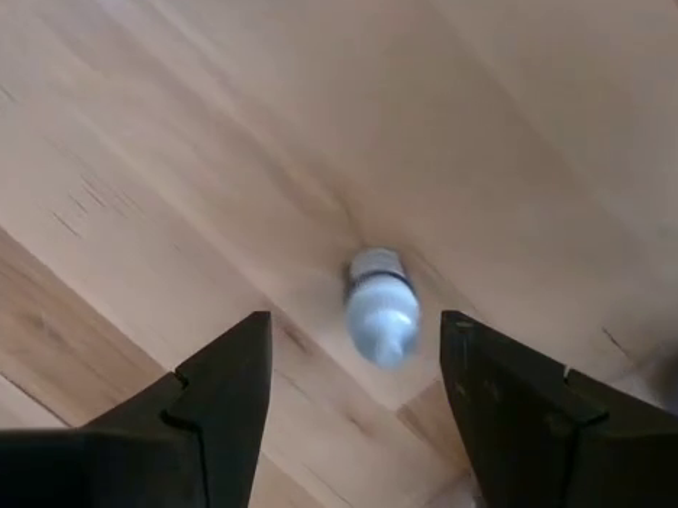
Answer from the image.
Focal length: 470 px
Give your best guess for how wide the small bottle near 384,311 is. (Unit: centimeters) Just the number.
1.7

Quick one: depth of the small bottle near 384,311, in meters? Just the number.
0.107

